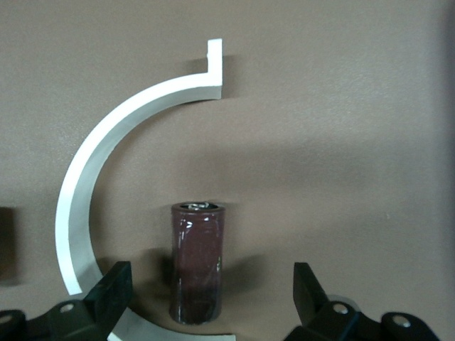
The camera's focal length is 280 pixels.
The dark maroon electrolytic capacitor near (198,263) is located 1.1 in from the end effector's fingertips.
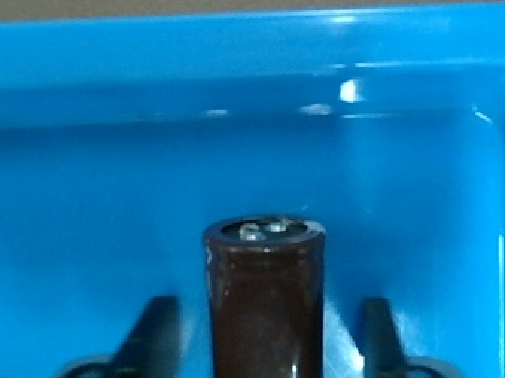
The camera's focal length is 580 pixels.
The dark-brown electrolytic capacitor is located 1.6 in from the end effector's fingertips.
